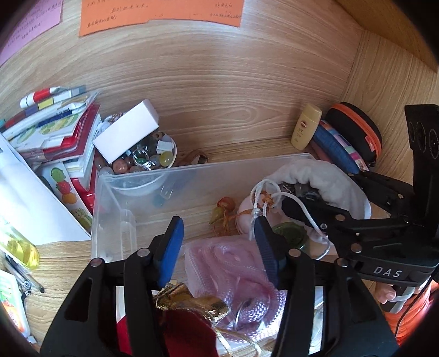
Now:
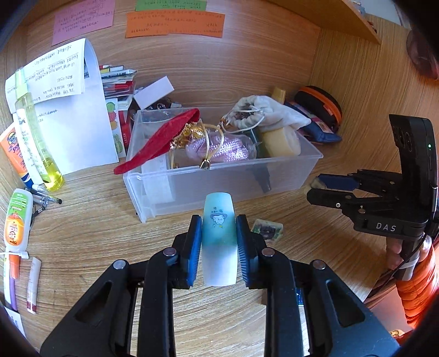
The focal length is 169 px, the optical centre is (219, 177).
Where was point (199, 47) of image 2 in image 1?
[201, 41]
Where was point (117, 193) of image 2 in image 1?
hidden
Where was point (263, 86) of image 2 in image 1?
[291, 100]
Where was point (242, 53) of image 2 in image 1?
[268, 52]
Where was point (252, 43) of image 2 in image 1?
[283, 39]
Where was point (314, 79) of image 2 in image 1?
[351, 93]
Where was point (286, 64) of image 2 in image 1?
[322, 71]
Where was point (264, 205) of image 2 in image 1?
hidden
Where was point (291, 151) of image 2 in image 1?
hidden
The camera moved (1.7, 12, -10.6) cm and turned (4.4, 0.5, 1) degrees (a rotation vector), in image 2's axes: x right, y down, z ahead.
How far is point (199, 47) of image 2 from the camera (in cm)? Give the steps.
Same point in image 1: (201, 41)
Lens distortion: too large to triangulate
Estimated depth ≈ 28.3 cm
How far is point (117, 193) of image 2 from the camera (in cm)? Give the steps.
Same point in image 1: hidden, so can't triangulate
Estimated depth ≈ 21.1 cm
